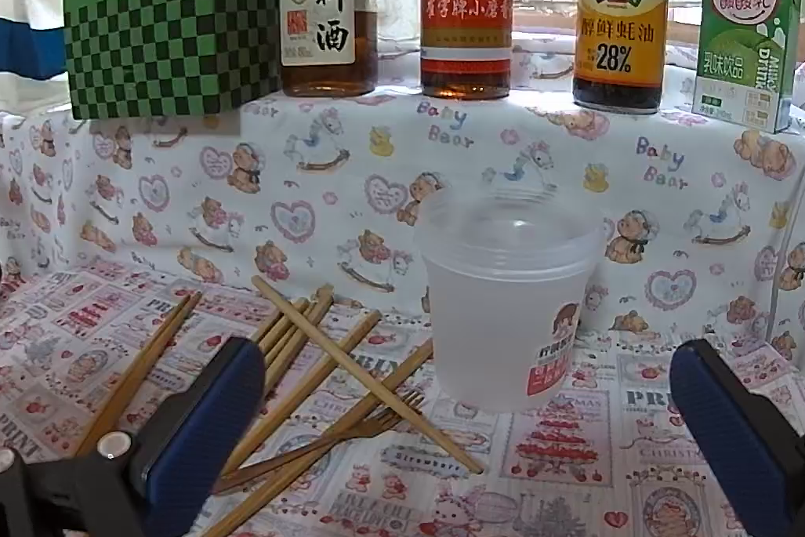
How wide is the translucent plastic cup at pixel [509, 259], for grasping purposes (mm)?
Around 73 mm
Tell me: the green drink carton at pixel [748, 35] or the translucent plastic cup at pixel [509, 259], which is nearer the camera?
The translucent plastic cup
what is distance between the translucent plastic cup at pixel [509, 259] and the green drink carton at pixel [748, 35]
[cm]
Around 21.6 cm
